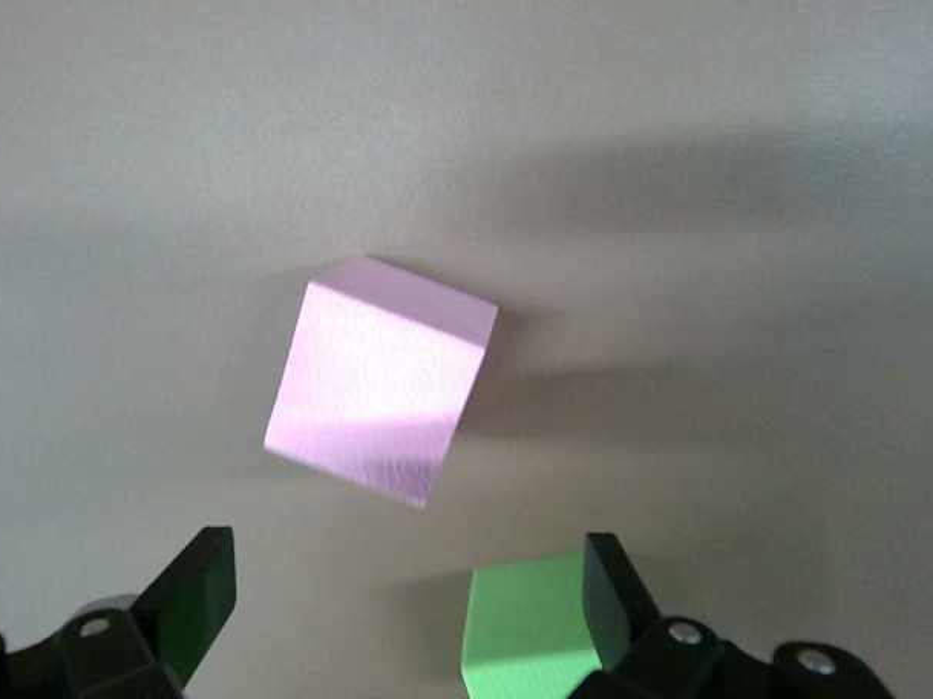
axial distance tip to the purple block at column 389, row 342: 2.4 centimeters
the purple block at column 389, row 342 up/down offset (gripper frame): up 5.9 centimeters
